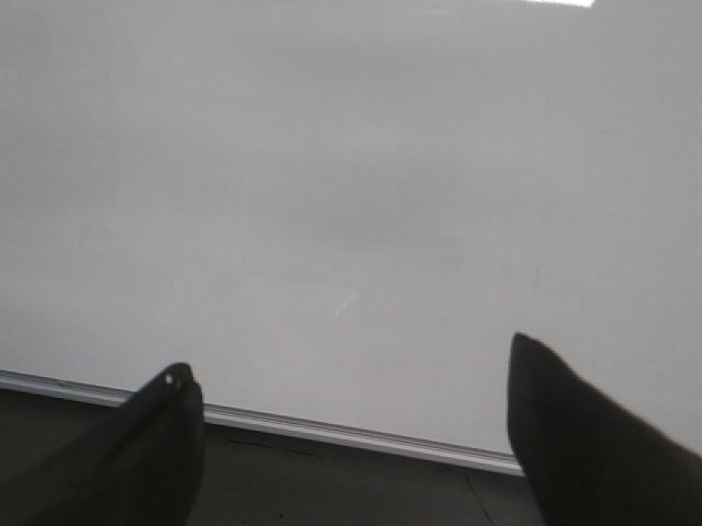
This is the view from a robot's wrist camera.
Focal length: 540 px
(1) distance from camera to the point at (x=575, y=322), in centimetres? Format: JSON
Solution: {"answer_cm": 36.2}
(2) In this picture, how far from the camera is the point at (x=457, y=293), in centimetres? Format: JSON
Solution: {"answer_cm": 36.6}
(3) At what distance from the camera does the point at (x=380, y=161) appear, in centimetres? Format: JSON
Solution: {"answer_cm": 33.8}
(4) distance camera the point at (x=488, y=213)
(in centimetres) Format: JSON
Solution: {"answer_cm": 34.0}
